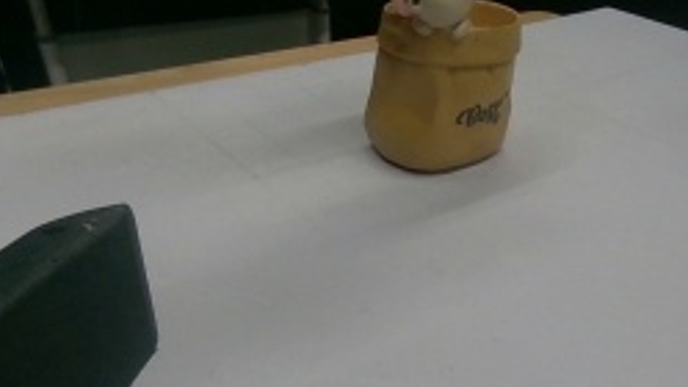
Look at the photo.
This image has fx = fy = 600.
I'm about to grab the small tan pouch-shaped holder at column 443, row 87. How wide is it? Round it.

3 in.

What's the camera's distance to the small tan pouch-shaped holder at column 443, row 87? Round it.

12 in.

